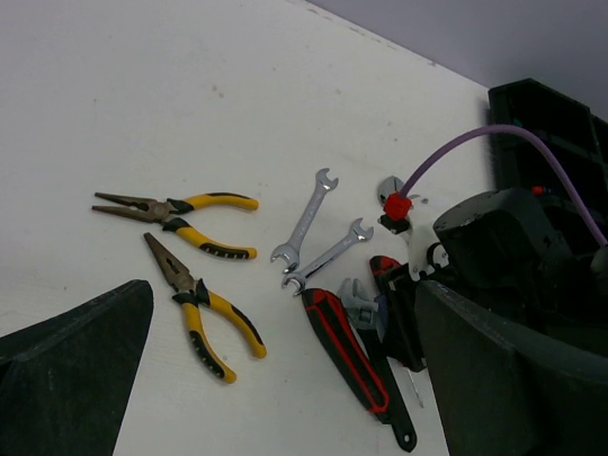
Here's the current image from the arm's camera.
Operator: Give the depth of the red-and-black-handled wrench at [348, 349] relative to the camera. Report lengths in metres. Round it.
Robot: 0.45 m
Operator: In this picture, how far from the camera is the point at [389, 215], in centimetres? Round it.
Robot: 41 cm
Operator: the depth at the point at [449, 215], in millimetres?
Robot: 333 mm
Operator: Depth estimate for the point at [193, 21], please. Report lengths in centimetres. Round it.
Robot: 56 cm
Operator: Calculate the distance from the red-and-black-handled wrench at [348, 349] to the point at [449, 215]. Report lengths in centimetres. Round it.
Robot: 19 cm
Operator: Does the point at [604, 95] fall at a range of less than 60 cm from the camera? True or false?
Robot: false
